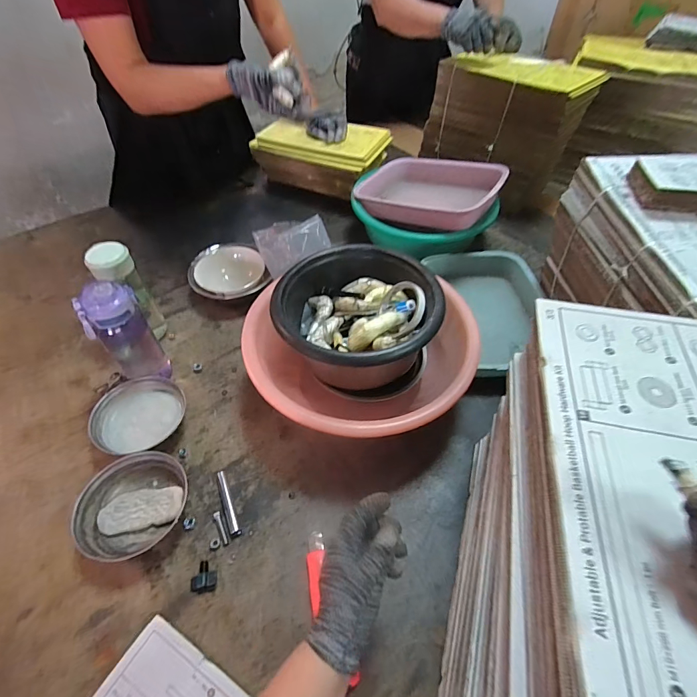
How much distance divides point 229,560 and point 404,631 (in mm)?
245

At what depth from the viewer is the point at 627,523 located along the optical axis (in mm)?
274

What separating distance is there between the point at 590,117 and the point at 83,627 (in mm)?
1546

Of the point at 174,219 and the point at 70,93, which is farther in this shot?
the point at 70,93

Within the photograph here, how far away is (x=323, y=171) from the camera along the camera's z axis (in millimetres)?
1114

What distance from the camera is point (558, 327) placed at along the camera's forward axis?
0.398 m

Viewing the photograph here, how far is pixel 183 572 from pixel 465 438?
462 mm

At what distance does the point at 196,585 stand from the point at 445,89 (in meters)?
1.217

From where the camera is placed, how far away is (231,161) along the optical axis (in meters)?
1.160

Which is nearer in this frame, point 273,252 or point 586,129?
point 273,252

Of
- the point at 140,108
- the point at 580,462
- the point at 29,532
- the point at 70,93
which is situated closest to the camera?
the point at 580,462

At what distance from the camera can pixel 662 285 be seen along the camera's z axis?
1.578 feet

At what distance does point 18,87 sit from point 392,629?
7.902 ft

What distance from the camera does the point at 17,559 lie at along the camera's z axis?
52.5cm

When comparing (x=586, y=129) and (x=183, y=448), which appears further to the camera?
(x=586, y=129)

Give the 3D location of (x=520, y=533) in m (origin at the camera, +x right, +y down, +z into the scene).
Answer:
(0.153, 0.165, 0.339)

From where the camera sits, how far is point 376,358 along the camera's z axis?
51.3cm

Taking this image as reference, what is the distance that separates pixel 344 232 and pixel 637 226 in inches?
26.68

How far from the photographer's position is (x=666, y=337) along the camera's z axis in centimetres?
38.5

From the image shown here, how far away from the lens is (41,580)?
1.677 feet

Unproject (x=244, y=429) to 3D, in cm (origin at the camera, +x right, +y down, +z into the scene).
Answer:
(-17.9, 14.0, 65.0)

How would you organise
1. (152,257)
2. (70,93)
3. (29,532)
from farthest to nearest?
(70,93) > (152,257) > (29,532)

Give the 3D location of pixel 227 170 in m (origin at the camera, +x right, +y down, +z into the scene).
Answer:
(-0.372, -0.544, 1.161)
